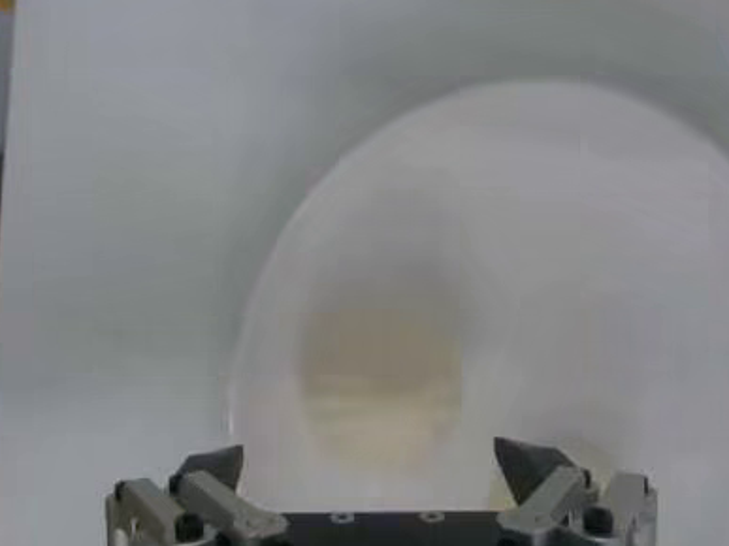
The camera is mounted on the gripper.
- lens-to-steamed baozi at column 383, row 386 distance: 31 cm
- distance from camera to pixel column 294, row 206: 31 cm
- pixel column 696, row 522 z-depth: 34 cm
- pixel column 324, row 503 ↔ the steamed baozi at column 383, row 386 distance: 7 cm
- d(pixel column 294, row 206, pixel column 712, row 501): 28 cm
- depth reading for pixel column 545, row 283: 33 cm
